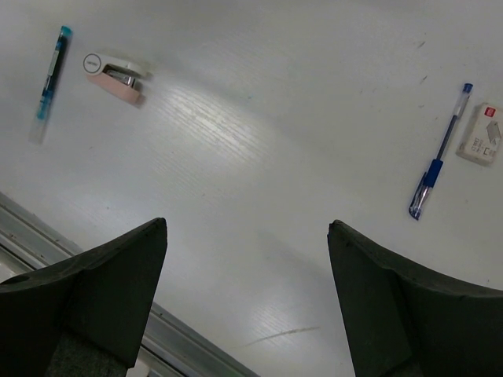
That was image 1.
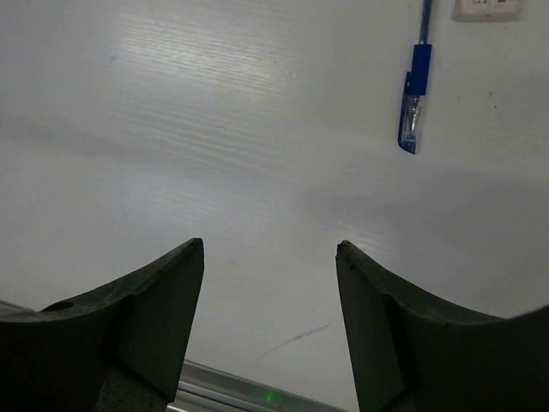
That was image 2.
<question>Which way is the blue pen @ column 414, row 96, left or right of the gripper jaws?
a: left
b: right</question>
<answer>b: right</answer>
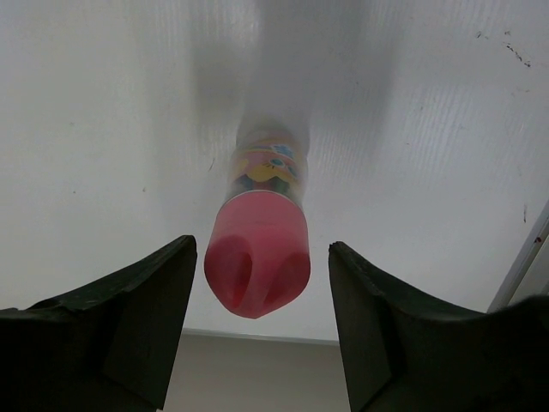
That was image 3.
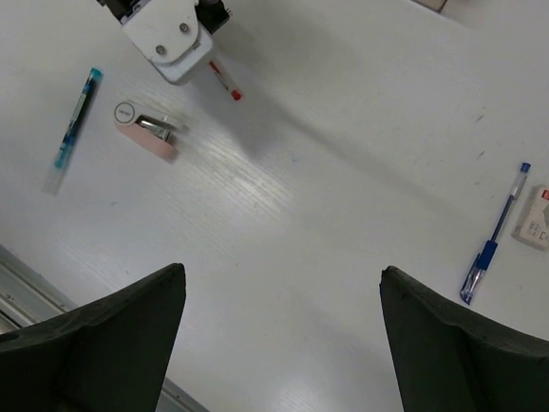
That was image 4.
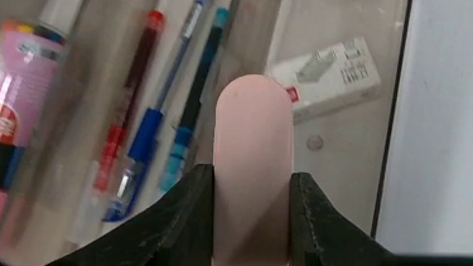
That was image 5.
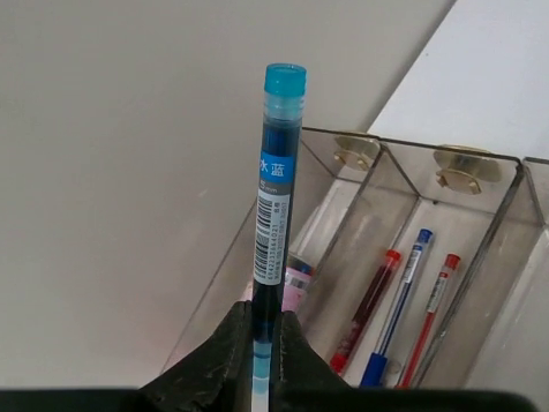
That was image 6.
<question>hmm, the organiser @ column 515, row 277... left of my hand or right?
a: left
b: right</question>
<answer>b: right</answer>
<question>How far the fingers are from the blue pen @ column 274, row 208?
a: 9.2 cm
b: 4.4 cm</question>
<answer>b: 4.4 cm</answer>
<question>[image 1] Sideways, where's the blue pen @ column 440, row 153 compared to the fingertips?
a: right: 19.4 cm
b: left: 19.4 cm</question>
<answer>a: right: 19.4 cm</answer>
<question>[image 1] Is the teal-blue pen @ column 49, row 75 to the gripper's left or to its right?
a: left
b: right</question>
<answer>a: left</answer>
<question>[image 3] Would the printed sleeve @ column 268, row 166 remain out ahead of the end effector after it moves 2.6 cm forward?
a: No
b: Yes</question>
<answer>b: Yes</answer>
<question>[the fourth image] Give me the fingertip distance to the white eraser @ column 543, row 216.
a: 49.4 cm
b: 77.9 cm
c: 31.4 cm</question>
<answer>c: 31.4 cm</answer>
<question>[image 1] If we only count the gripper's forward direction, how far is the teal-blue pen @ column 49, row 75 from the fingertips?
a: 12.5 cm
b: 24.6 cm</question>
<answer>b: 24.6 cm</answer>
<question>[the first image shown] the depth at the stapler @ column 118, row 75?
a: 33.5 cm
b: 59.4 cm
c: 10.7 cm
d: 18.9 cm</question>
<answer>a: 33.5 cm</answer>
